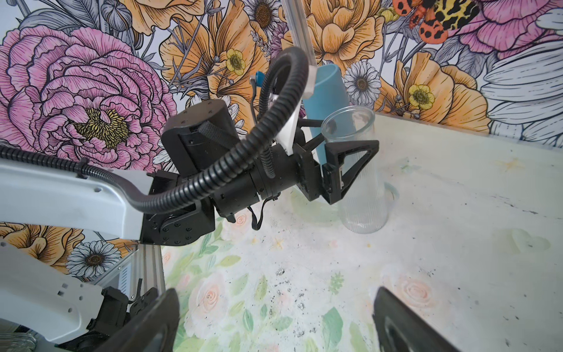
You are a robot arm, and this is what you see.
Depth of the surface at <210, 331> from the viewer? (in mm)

Around 363 mm.

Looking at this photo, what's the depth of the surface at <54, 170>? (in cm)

Around 17.9 cm.

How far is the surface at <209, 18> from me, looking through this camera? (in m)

Around 0.493 m.

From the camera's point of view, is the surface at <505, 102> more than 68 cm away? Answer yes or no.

No.

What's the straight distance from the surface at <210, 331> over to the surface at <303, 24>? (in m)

Around 0.763 m.

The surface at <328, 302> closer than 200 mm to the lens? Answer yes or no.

No.

